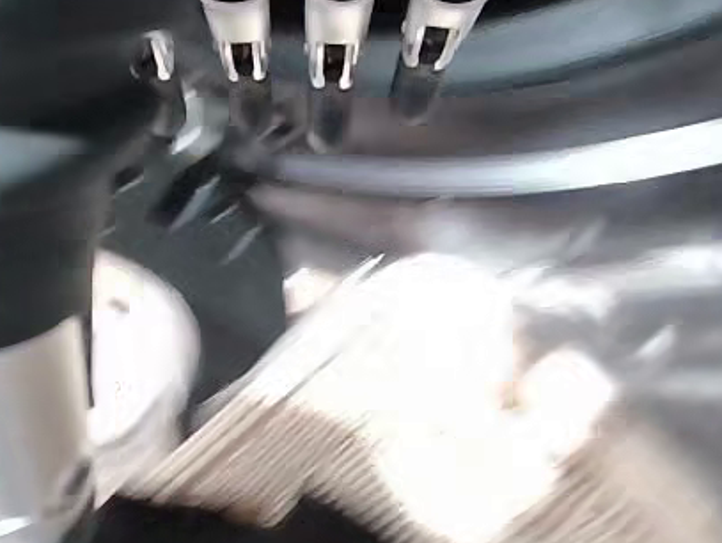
Prompt: What's nearer the camera in this picture, point (105,197) or point (566,71)? Use a full sentence.
Response: Depth-wise, of point (105,197) and point (566,71), the nearer is point (105,197).

Prompt: Depth of point (297,520) from the viewer (cm)? Round it. Use a full sentence.
Response: The image puts point (297,520) at a depth of 28 cm.

Prompt: From where the camera sits, does point (54,188) lie nearer than point (446,31)?
Response: yes

Prompt: What depth would a depth sensor at the camera report for point (270,524) (cm)? Round it. Use a full sentence.
Response: From the look of it, point (270,524) is 28 cm from the camera.

